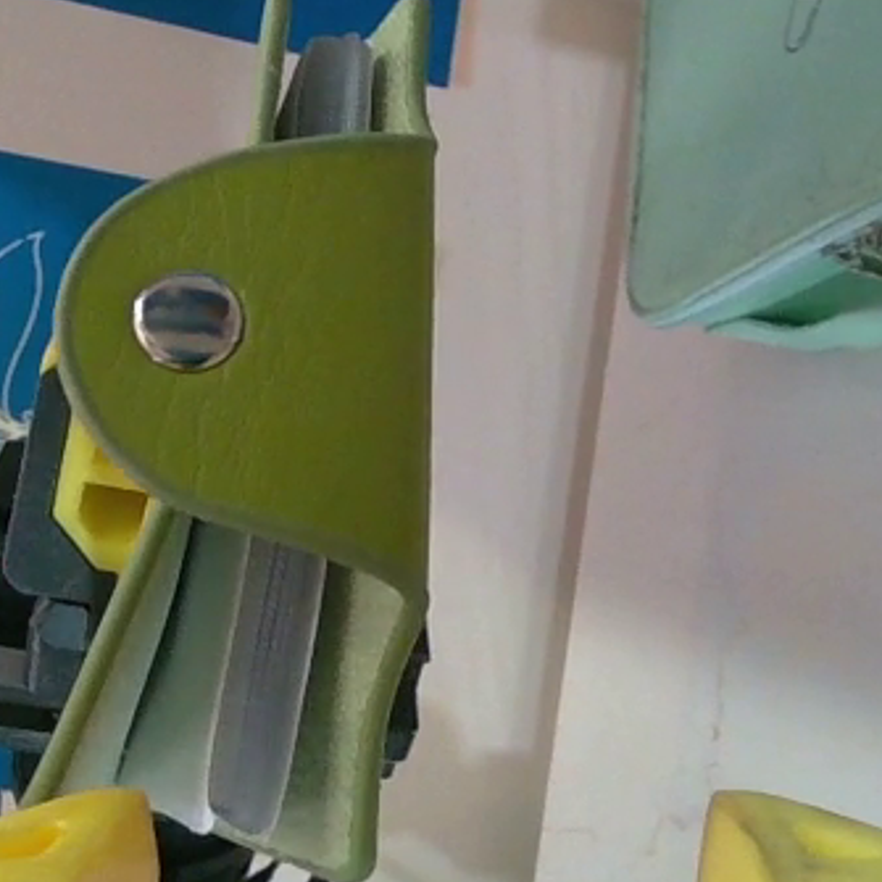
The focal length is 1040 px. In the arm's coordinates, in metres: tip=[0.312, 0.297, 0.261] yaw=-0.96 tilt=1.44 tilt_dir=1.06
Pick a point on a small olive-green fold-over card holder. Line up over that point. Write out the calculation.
Small olive-green fold-over card holder: at (269, 430)
Where the gripper would land: right of the picture
Gap right in the picture ≈ 0.013 m (measured parallel to the ground, though from here the point appears left of the landing spot)
Gap up in the picture ≈ 0.032 m
Picture right, in the arm's axes = (cos(yaw), sin(yaw)) = (cos(-0.96), sin(-0.96)) = (0.574, -0.819)
Picture up, in the arm's axes = (-sin(yaw), cos(yaw)) = (0.819, 0.574)
Move = gap right × picture right + gap up × picture up = 0.013 × (0.574, -0.819) + 0.032 × (0.819, 0.574) = (0.034, 0.008) m
Goal = tip + move = (0.312, 0.297) + (0.034, 0.008) = (0.346, 0.305) m
Length of the move = √(0.034² + 0.008²) = 0.035 m
Lined up already (within 0.02 m)? 0.035 ≥ 0.02, so no
